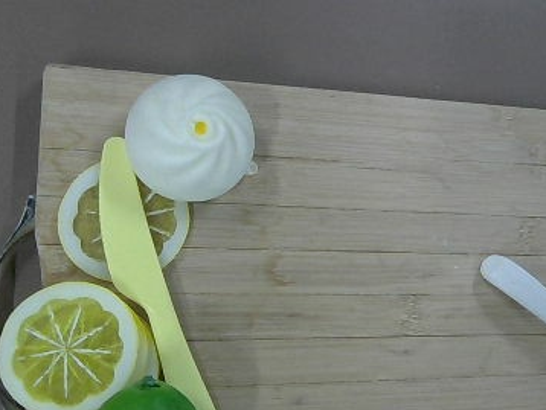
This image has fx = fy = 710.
Give a pixel on the wooden cutting board, and its distance along the optical axis in cm.
=> column 372, row 148, 38.5 centimetres
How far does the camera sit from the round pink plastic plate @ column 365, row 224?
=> I can't tell, because I don't see any round pink plastic plate.
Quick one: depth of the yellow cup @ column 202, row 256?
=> I can't spot any yellow cup.
